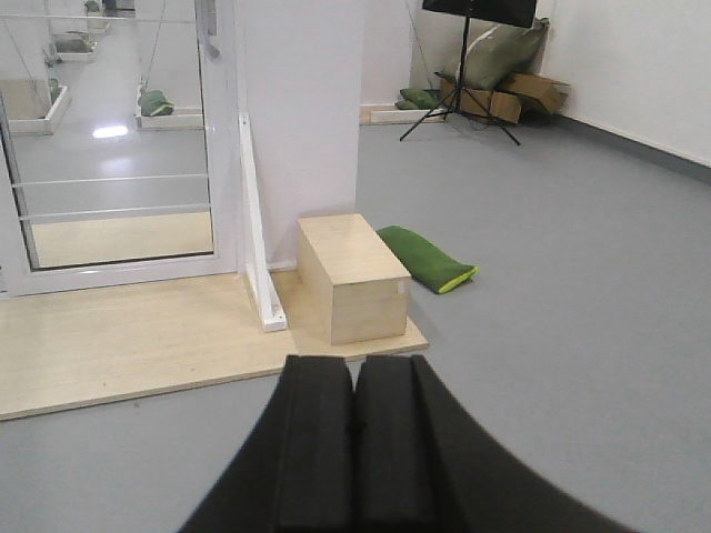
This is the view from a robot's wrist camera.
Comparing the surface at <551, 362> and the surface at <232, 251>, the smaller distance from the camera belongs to the surface at <551, 362>.
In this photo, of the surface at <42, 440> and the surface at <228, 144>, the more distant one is the surface at <228, 144>.
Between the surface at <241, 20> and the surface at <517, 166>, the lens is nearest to the surface at <241, 20>.
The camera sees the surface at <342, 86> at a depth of 6.1 feet.
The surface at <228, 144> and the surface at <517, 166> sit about 7.0 feet from each other.
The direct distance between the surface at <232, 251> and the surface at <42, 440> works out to 2.8 feet.
